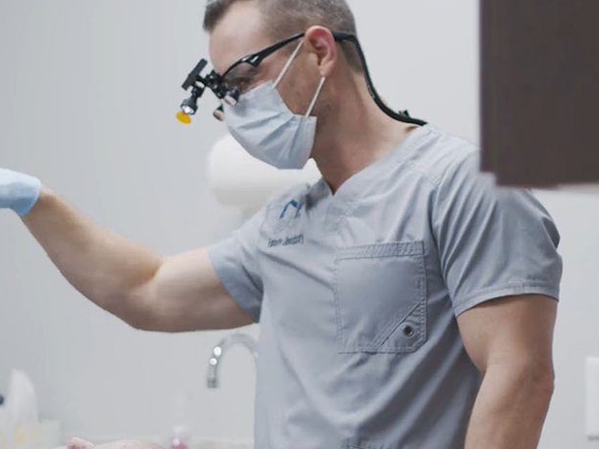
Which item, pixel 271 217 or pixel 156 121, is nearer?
pixel 271 217

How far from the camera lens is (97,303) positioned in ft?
7.76

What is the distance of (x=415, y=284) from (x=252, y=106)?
45 centimetres

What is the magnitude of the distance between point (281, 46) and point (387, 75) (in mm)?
943

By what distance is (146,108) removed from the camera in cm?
327

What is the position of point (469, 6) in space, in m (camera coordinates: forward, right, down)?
(3.00, 0.40, -0.52)

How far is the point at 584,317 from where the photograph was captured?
2.86 meters

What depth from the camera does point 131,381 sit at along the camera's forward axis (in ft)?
10.7

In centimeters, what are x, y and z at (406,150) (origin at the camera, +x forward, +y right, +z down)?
(206, 17, -12)

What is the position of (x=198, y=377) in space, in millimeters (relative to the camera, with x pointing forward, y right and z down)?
(3176, -253, 384)

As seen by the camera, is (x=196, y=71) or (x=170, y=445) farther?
(x=170, y=445)

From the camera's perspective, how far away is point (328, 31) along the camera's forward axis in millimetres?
2127

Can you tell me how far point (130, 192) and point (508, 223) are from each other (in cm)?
159

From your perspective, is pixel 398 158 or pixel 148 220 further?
pixel 148 220

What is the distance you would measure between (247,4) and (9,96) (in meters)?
1.43

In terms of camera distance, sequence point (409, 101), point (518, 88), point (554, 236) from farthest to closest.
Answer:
point (409, 101), point (554, 236), point (518, 88)

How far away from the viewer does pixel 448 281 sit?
1.92m

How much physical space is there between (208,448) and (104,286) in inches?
32.4

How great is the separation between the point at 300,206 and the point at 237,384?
42.3 inches

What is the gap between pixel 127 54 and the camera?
10.8ft

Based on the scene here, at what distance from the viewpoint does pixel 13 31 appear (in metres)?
3.42

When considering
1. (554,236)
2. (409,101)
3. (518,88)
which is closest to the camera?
(518,88)

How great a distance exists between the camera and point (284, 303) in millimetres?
2101
